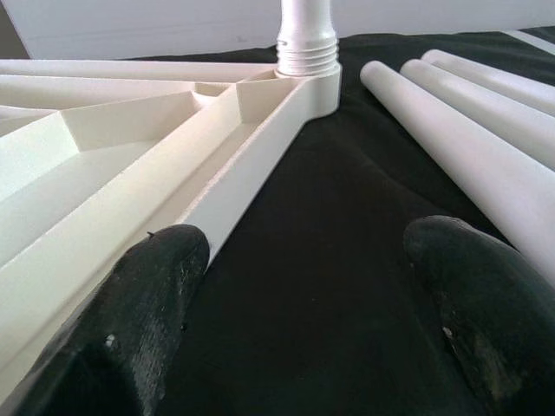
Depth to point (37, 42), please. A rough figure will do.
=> About 57 centimetres
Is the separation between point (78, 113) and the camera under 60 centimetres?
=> Yes
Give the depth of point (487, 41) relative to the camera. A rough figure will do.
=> About 47 centimetres
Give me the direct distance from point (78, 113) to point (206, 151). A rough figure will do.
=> About 12 centimetres
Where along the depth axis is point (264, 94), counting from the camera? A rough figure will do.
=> About 29 centimetres
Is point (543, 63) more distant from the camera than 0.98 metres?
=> No
